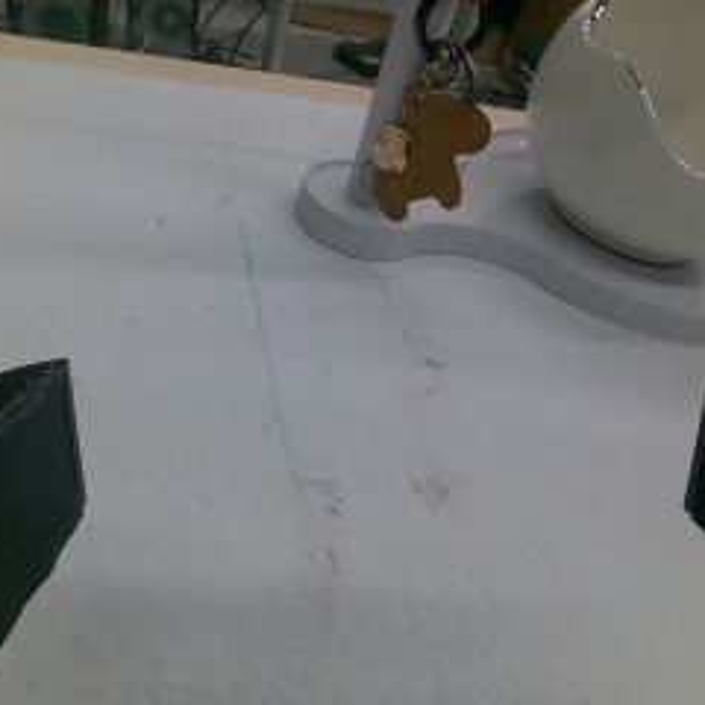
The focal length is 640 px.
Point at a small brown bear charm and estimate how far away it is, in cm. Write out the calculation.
Pixel: (447, 127)
Edge pixels: (396, 217), (453, 98)
Size in pixels = sqrt((453 - 396)^2 + (217 - 98)^2) = 132 px
Actual size ≈ 5.1 cm
Distance from the camera = focal length * actual size / size in pixels = 640 * 5.1 / 132 = 24.7 cm
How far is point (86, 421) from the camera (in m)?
0.182
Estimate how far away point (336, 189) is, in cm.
27.8
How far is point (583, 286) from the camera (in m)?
0.276
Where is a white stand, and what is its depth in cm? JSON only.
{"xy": [703, 301], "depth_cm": 28.5}
